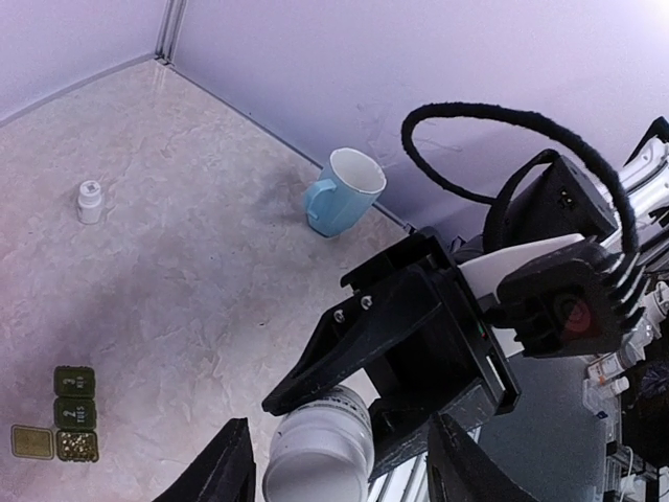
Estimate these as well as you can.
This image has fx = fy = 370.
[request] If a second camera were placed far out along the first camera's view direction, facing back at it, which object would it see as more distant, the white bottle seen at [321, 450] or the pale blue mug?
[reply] the white bottle
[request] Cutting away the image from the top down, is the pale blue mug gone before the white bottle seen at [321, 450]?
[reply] yes
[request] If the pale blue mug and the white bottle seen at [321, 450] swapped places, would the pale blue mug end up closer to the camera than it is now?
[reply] yes
